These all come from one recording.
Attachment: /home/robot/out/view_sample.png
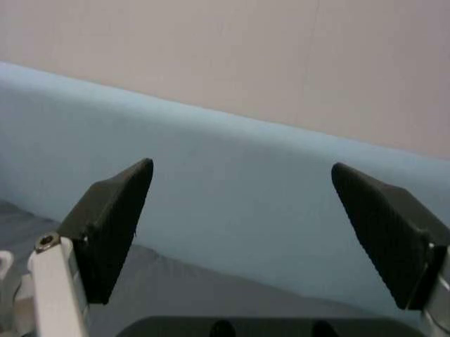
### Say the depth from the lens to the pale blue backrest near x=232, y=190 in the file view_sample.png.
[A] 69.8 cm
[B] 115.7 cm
[A]

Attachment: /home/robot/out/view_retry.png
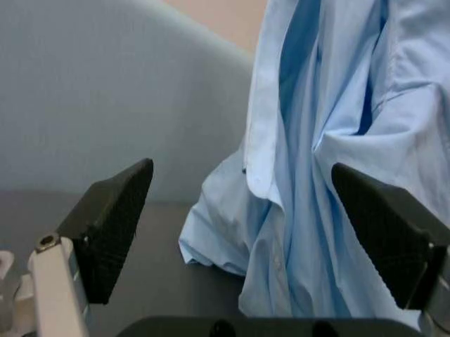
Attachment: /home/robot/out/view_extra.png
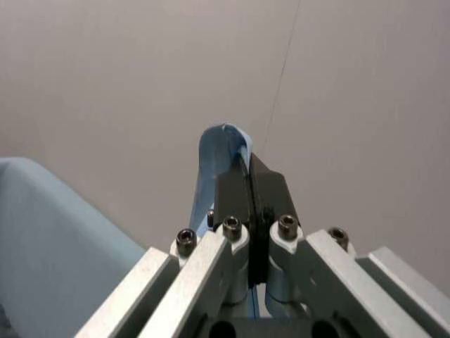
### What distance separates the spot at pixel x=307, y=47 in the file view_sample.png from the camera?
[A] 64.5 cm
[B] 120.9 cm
[A]

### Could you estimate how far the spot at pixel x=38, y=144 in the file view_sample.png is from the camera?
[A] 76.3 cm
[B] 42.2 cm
[A]

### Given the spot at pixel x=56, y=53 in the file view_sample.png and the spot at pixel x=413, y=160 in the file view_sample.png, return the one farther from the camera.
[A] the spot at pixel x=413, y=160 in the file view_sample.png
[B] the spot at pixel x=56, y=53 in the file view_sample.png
[B]

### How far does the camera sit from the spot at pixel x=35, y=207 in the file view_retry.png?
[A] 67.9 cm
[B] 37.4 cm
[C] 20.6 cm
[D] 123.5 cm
[B]

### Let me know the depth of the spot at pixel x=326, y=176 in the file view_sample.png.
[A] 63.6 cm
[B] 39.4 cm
[A]

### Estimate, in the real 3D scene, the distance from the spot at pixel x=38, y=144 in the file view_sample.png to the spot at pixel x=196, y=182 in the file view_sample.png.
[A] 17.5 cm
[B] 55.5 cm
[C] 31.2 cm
[B]

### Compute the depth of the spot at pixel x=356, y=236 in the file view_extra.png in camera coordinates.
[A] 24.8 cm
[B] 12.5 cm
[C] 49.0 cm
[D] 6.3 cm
[C]

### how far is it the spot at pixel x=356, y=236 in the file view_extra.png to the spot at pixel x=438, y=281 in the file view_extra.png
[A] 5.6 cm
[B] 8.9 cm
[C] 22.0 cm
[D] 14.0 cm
[D]

